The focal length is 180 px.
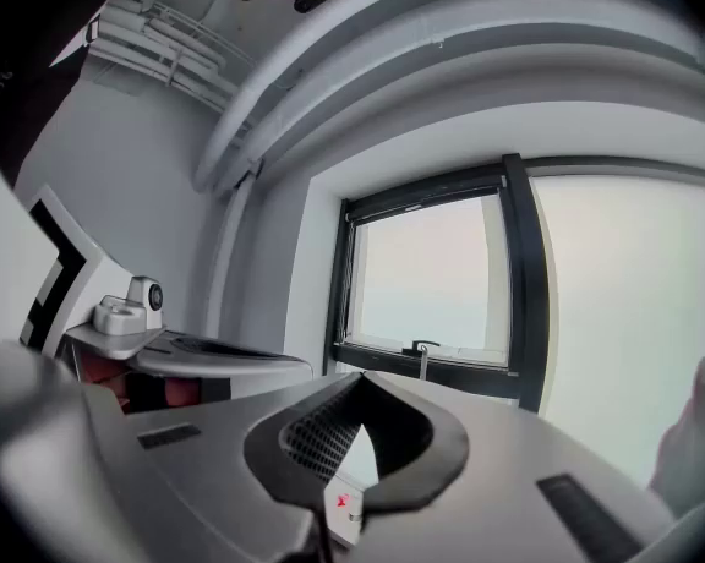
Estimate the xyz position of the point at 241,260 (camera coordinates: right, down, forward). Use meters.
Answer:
(-0.905, -0.175, 1.396)

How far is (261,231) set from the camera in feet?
3.971

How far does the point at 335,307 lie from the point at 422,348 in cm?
49.3

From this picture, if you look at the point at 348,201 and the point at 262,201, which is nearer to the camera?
the point at 348,201

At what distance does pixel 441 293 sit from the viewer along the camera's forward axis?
75.2cm

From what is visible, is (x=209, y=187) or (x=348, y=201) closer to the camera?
(x=348, y=201)

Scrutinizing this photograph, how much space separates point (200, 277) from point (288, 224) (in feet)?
3.337

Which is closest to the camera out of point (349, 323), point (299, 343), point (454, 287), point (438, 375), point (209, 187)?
point (438, 375)

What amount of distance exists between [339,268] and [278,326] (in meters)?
0.441

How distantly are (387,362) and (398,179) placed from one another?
89.6 cm

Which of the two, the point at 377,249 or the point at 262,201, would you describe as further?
the point at 262,201

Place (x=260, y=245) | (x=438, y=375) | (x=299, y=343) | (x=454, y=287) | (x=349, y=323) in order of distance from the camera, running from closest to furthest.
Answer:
(x=438, y=375) < (x=454, y=287) < (x=299, y=343) < (x=349, y=323) < (x=260, y=245)

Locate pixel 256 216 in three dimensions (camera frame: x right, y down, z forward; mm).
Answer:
(-773, -523, 1362)

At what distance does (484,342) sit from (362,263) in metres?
0.728

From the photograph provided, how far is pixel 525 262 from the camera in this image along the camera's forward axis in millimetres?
470

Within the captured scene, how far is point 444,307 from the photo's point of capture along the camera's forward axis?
73.1 centimetres

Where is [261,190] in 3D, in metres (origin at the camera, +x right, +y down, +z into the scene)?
(-0.761, -0.752, 1.373)

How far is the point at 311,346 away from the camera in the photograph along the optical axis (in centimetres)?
89.7

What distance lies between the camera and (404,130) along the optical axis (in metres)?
0.579

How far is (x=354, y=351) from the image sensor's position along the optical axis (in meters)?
0.894

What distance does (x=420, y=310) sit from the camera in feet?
2.617

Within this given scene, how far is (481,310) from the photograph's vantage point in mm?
633

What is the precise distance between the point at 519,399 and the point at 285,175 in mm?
1696
